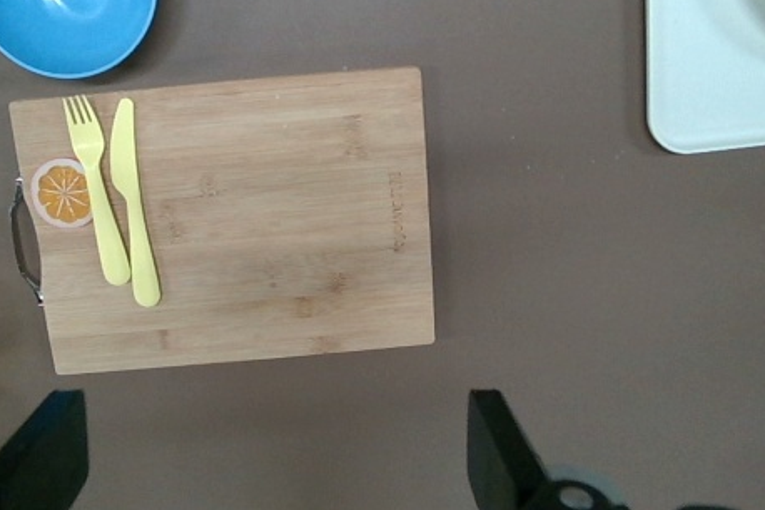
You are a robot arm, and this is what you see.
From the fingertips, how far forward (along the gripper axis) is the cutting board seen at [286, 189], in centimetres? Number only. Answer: 36.9
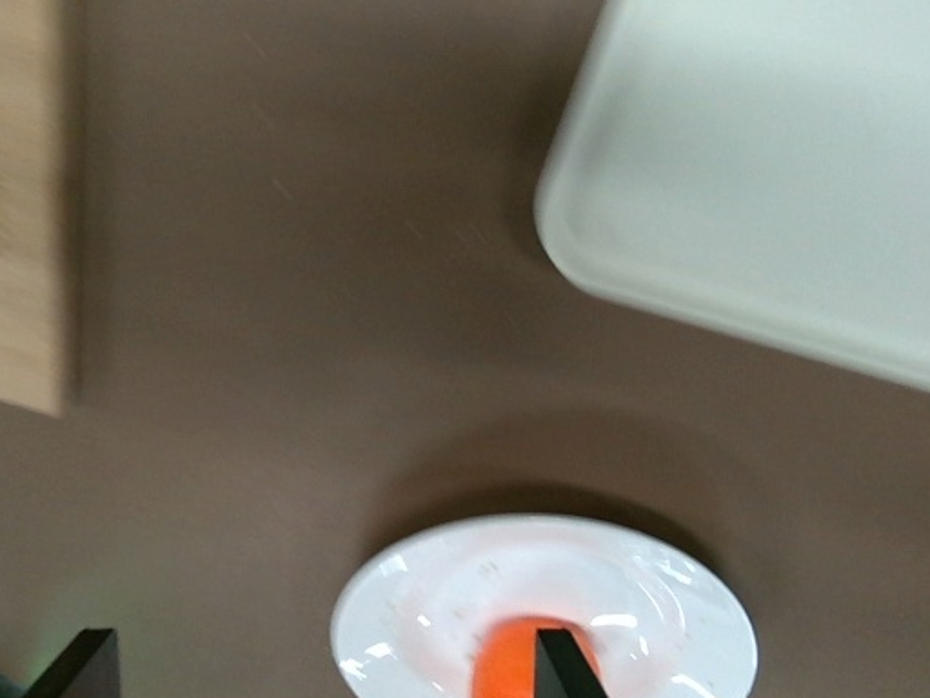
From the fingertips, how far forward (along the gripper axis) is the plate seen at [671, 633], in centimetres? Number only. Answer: 21.6
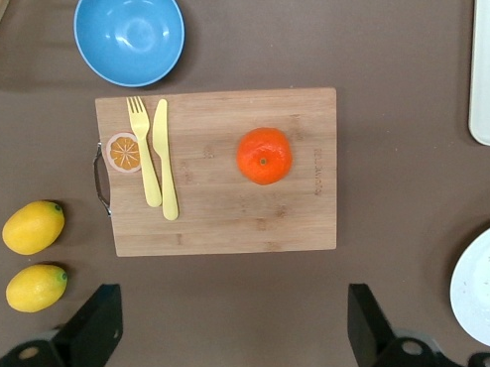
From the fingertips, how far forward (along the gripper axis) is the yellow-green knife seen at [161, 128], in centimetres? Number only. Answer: 37.2
